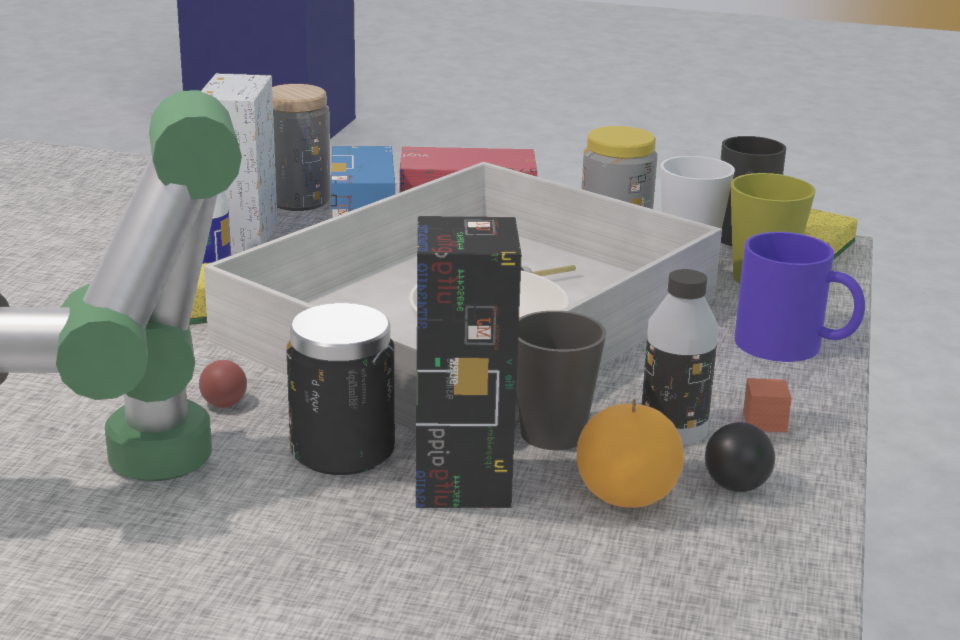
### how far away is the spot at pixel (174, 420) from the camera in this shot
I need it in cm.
Around 105.8 cm

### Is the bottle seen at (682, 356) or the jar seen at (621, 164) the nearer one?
The bottle

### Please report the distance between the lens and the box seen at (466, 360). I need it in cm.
Around 98.1 cm

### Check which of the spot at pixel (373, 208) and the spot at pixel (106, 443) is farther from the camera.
The spot at pixel (373, 208)

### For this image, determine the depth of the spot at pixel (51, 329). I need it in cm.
Around 95.6 cm

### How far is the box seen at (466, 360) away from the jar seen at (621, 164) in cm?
Around 57.4 cm

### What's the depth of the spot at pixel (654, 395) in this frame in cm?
Around 111.8 cm

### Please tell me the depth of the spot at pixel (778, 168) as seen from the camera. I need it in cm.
Around 149.0 cm

